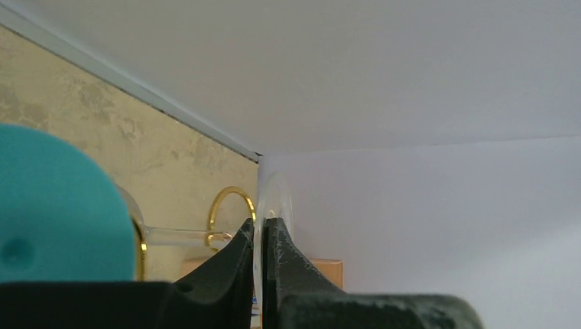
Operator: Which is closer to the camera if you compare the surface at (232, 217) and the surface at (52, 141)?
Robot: the surface at (52, 141)
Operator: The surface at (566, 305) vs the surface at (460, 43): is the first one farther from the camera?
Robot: yes
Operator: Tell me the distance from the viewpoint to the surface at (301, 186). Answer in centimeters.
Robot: ~105.4cm
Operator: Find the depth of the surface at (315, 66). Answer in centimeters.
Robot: ~51.2cm
